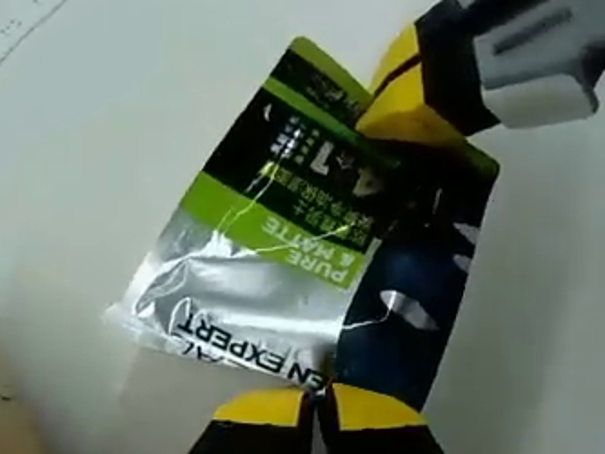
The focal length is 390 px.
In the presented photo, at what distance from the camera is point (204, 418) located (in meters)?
0.140

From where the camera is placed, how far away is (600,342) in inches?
6.04

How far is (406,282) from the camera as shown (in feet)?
0.468

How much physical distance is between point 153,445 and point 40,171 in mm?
155

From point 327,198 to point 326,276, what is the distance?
0.102 ft

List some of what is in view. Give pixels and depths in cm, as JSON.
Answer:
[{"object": "white table", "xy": [86, 62], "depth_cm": 20.8}, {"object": "pouch", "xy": [313, 242], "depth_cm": 14.6}]

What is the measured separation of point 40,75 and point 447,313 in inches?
11.16

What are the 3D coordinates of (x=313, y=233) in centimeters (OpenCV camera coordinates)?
(0.4, 0.3, 14.7)

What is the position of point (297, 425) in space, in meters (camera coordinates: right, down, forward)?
(-0.002, 0.048, 0.084)

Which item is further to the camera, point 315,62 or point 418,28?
point 315,62

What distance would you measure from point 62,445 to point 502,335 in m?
0.211

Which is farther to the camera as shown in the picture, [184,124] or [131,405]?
[184,124]

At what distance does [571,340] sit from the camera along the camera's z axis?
15.4 centimetres

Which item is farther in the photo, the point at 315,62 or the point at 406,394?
the point at 315,62

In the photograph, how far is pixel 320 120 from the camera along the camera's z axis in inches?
6.19

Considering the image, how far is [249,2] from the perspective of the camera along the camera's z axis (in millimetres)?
231

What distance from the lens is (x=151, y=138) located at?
18.7 cm

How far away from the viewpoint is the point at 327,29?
0.729ft
